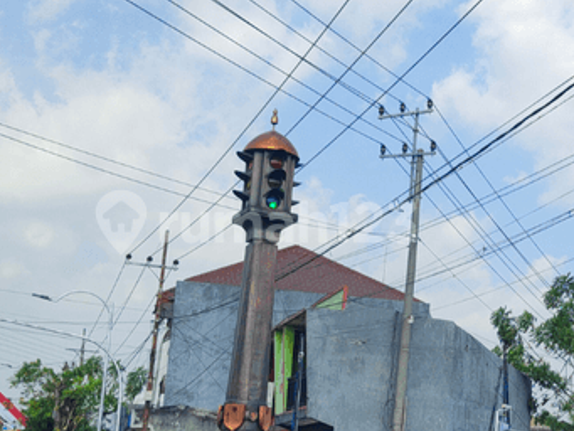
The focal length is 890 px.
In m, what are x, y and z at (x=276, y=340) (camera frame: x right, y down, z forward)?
(-0.40, 4.93, 34.88)

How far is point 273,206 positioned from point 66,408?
4017cm

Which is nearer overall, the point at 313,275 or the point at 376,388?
the point at 376,388

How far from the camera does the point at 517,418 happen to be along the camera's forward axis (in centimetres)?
3748

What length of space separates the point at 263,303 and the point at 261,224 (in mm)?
1419

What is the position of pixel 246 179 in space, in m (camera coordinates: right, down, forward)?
(-0.74, -0.65, 16.19)

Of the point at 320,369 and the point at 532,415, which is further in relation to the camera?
the point at 532,415

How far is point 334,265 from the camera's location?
48.7 m

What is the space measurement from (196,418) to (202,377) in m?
6.70

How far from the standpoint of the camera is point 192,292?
43056 millimetres

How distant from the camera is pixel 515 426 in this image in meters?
37.0

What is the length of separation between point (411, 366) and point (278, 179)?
53.9 feet

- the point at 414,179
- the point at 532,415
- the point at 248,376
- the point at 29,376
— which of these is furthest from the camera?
the point at 29,376

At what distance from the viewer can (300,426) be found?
28886 millimetres

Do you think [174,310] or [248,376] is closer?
[248,376]

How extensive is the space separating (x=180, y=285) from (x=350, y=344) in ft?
47.8

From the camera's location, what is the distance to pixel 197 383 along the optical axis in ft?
139

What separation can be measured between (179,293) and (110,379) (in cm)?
1161

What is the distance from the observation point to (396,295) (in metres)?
45.8

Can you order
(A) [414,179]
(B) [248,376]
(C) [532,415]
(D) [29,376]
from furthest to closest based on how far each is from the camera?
(D) [29,376], (C) [532,415], (A) [414,179], (B) [248,376]

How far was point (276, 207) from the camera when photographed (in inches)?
605

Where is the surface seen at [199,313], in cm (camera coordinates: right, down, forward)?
(-418, 470, 4222)

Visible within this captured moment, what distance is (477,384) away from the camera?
1272 inches
